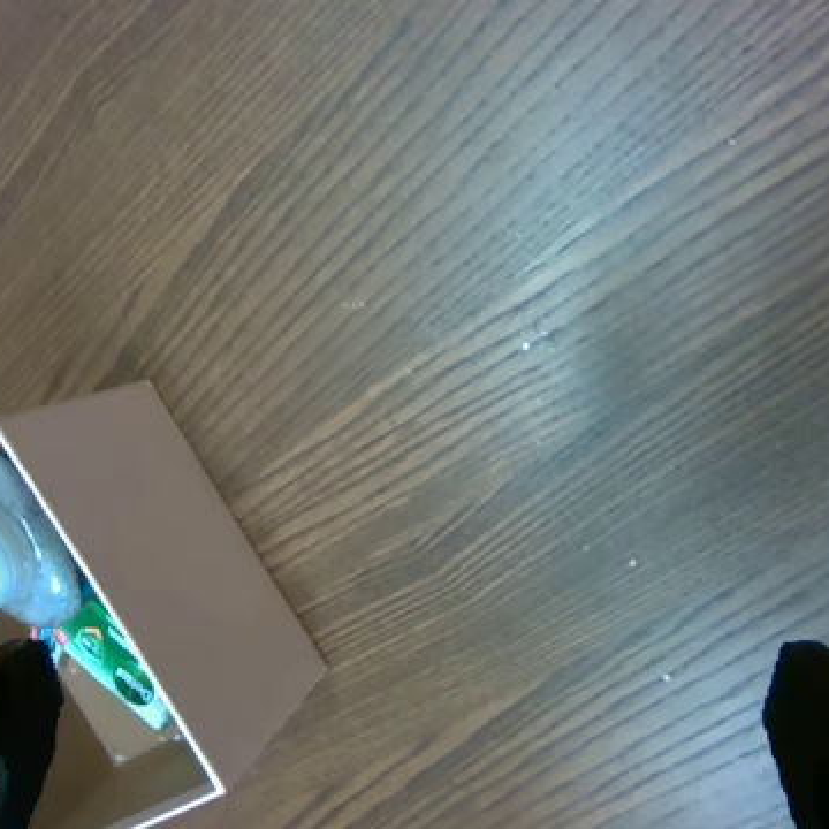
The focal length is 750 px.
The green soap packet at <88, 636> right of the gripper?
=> No.
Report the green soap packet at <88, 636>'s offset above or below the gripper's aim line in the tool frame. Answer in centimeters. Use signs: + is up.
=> -22.2
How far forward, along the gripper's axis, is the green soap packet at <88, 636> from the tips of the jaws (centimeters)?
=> 26.0
